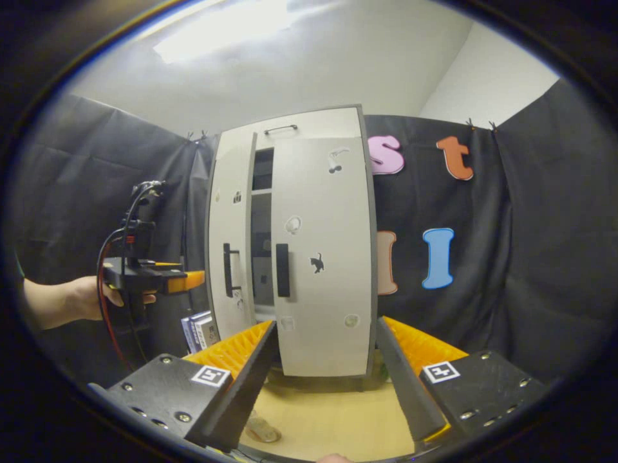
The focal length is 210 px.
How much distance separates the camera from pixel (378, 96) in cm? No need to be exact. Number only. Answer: 174
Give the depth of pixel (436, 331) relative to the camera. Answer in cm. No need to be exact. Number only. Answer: 74
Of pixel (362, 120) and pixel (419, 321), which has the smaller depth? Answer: pixel (362, 120)
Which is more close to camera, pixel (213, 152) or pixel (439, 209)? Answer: pixel (439, 209)
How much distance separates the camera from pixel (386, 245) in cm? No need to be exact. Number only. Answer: 82
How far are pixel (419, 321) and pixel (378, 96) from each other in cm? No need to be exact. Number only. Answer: 241
